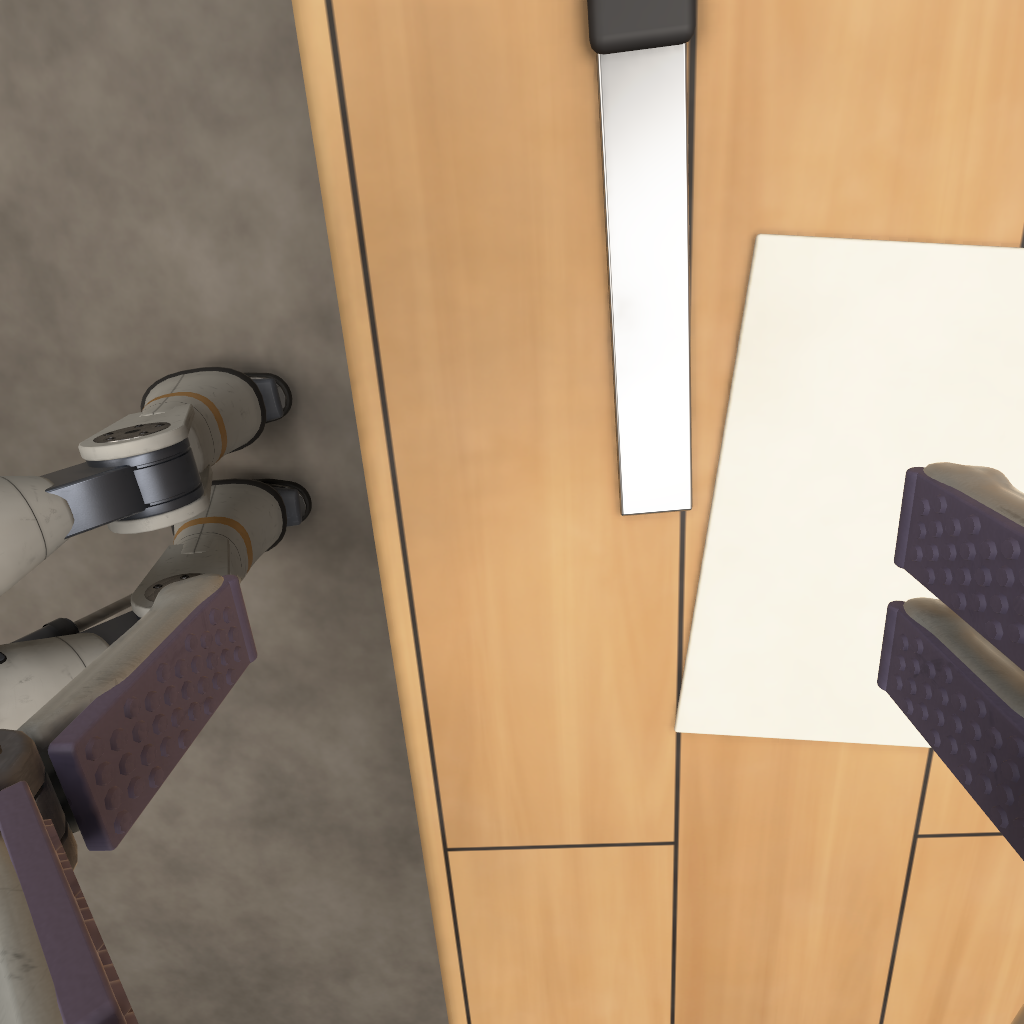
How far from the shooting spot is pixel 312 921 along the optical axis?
142.9 centimetres

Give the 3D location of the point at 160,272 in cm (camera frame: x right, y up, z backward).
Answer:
(-50.1, 34.1, -97.3)

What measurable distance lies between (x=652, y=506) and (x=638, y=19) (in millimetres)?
169

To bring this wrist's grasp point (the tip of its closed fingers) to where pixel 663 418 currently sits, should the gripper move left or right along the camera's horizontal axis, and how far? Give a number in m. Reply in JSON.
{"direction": "right", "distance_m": 0.051}

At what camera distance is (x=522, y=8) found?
0.23 meters

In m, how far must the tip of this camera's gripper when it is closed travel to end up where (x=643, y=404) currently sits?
0.16

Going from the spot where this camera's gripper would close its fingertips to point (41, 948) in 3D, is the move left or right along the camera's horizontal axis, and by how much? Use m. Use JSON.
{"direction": "left", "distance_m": 0.050}

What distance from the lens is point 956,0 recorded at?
0.22 m

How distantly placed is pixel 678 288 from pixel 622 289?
2.1 cm

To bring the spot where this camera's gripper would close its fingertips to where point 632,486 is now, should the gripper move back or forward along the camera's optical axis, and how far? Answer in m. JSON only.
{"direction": "forward", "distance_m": 0.151}

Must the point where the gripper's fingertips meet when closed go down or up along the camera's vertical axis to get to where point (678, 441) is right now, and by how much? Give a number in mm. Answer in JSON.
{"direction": "up", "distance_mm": 44}

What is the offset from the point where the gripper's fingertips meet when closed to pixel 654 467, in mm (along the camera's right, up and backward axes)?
(49, 34, -148)

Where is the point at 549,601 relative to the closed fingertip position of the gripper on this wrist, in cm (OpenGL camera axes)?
(0.8, -2.4, -17.5)

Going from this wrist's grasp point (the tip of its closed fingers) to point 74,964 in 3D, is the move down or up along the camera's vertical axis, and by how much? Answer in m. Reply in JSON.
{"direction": "down", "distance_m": 0.022}

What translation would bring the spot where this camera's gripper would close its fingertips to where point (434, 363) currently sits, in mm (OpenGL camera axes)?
(-39, 75, -139)

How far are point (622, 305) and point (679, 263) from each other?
0.03 m

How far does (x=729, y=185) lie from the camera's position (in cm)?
24.2

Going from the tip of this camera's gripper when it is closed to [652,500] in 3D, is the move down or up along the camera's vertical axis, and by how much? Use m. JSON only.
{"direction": "up", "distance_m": 0.021}

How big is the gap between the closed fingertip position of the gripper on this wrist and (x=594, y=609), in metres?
0.18

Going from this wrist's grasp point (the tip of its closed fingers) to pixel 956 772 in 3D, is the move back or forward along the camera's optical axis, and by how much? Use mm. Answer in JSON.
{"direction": "back", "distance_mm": 22}
